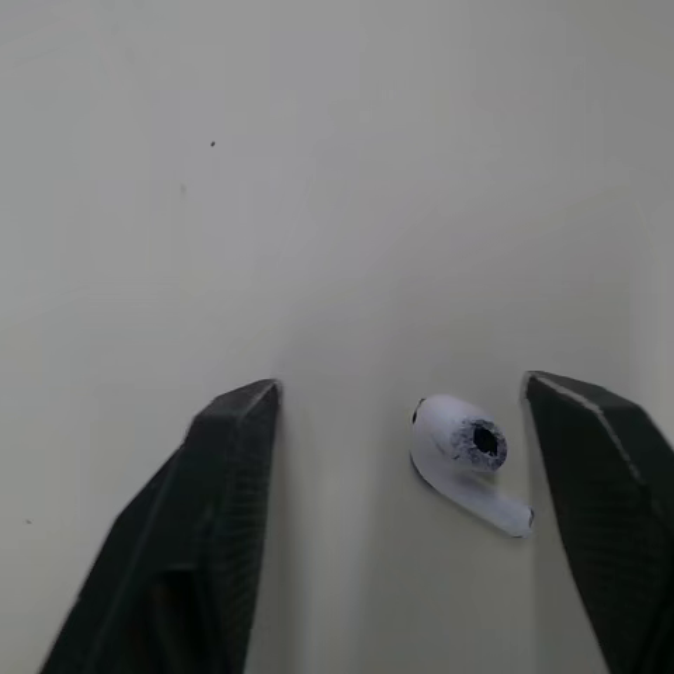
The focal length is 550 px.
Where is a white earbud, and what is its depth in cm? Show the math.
Position in the image: (461, 445)
Edge pixels: (455, 500), (498, 428)
Size in pixels = sqrt((498 - 455)^2 + (500 - 428)^2) = 84 px
True size: about 1.5 cm
Distance from the camera = focal length * true size / size in pixels = 550 * 1.5 / 84 = 9.8 cm
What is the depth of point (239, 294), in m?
0.107
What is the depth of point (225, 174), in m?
0.111
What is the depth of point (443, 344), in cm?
10.5
